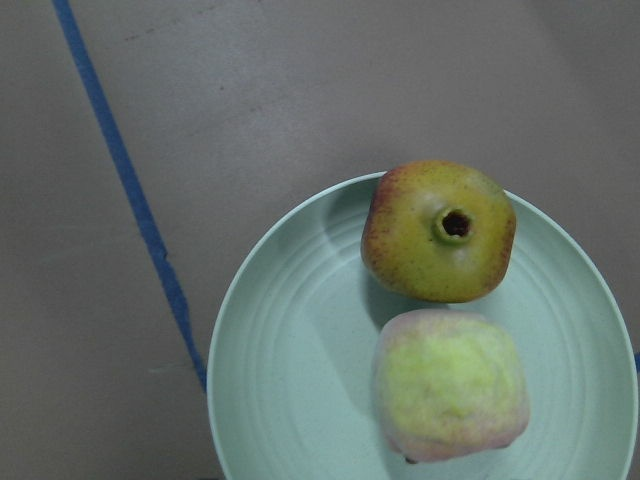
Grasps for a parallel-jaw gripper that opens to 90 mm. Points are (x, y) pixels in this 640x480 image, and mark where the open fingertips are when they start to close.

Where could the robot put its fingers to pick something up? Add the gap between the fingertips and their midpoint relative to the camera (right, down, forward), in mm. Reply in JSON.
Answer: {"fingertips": [[354, 332], [528, 344]], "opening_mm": 84, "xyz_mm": [58, 48, 222]}

